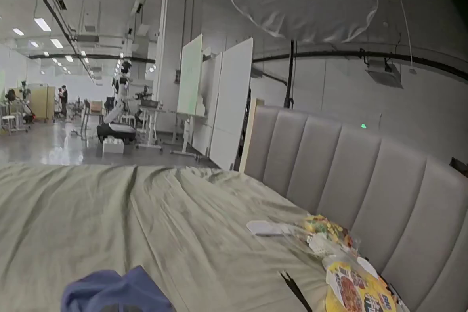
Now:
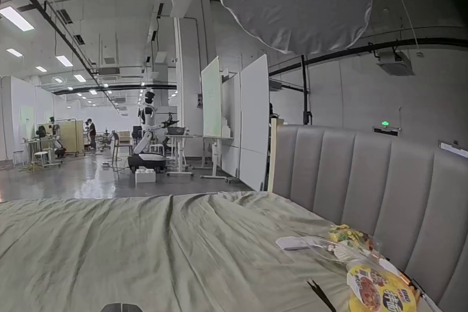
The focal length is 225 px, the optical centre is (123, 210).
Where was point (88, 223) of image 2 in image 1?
[40, 190]
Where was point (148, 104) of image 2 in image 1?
[123, 75]
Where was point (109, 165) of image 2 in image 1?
[77, 134]
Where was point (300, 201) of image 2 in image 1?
[274, 185]
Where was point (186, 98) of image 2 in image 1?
[164, 73]
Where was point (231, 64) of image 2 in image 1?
[214, 45]
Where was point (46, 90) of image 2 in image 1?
[21, 54]
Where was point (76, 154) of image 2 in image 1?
[45, 120]
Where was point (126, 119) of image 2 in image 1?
[100, 89]
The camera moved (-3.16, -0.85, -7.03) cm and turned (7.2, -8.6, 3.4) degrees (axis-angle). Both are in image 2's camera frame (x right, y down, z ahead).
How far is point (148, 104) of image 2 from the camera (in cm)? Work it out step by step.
Match in image 1: (123, 75)
Lens distortion: too large to triangulate
Depth ~ 382.9 cm
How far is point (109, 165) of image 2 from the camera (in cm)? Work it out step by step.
Match in image 1: (77, 134)
Lens distortion: small
Corrected for the turn = (77, 134) rotated by (-7.2, 8.6, -3.4) degrees = (109, 167)
Parallax in y = 167 - 165 = 2 px, too small to triangulate
Depth ~ 528.1 cm
